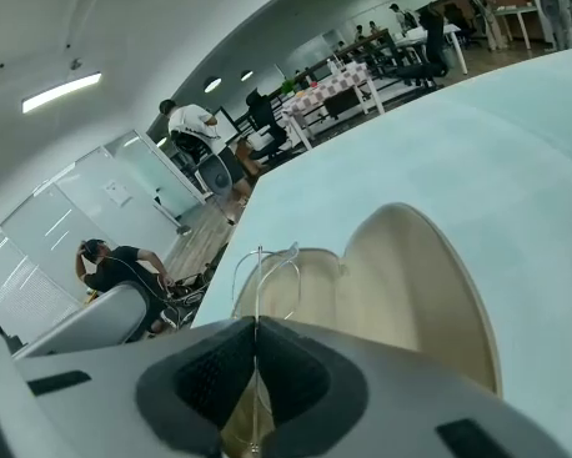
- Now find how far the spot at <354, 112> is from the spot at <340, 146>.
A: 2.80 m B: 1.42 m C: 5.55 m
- A
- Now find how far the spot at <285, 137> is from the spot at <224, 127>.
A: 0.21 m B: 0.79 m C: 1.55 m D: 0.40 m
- B
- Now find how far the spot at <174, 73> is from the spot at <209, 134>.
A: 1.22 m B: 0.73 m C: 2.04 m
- C
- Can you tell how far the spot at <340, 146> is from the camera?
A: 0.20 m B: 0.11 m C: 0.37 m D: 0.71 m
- C
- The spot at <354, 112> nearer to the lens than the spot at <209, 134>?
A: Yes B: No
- B
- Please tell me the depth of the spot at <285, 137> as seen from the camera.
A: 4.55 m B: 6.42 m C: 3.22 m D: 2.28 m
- D
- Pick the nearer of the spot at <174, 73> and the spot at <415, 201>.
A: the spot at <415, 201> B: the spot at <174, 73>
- A
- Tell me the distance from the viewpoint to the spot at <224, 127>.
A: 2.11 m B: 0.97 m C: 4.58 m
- A
